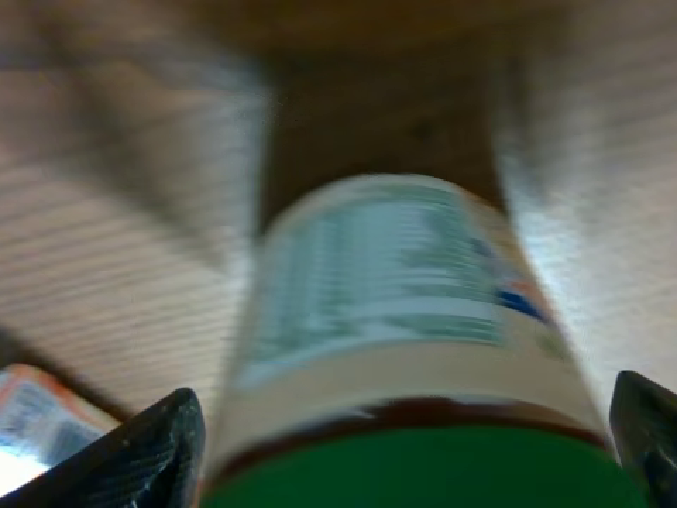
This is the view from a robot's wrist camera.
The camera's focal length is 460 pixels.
gripper left of the orange box at column 13, row 411? True or false?
=> False
With respect to the bottle at column 401, row 325, what is the relative position of the orange box at column 13, row 411 along the camera's left/right, up/down and forward/back axes? Answer in centimeters.
=> Left 9.9 cm / down 3.1 cm / forward 5.1 cm
